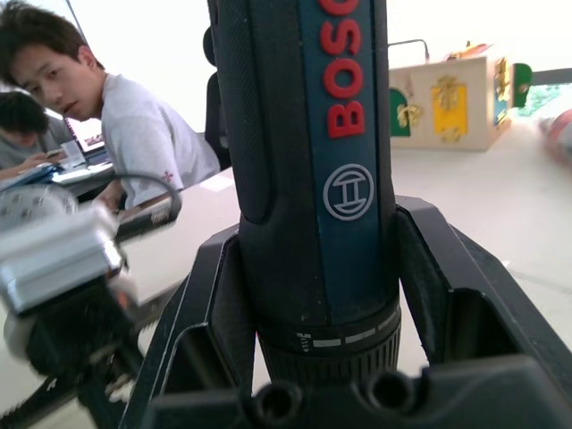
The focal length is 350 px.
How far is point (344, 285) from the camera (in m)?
0.075
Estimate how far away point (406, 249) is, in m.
0.077
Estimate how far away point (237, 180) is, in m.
0.077
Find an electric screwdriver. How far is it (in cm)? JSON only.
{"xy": [302, 63], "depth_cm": 6.1}
